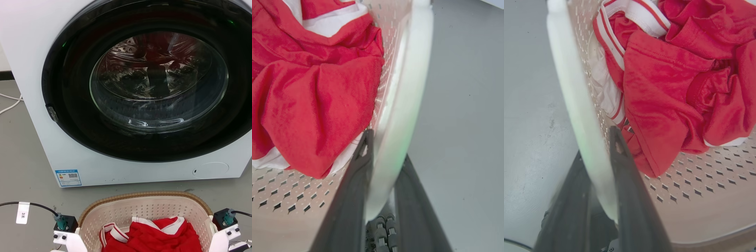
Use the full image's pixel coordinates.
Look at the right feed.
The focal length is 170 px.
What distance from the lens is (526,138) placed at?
0.364 m

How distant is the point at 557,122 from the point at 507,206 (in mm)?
238

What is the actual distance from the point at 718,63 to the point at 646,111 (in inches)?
4.27

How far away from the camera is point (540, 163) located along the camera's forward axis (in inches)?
14.86

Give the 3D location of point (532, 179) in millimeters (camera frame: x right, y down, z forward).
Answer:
(-228, 126, 379)

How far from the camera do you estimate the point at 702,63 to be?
21.1 cm

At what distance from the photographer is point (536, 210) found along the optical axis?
0.394 metres

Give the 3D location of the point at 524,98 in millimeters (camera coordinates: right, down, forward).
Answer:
(-234, -61, 352)

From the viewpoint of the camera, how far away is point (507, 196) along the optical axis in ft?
1.223

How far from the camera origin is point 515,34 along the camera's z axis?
12.97 inches

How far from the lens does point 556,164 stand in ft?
1.265

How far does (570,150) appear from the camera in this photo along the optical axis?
0.387 meters

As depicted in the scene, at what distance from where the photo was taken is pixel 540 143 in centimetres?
37.2

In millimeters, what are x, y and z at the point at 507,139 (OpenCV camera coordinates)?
(-278, 32, 355)
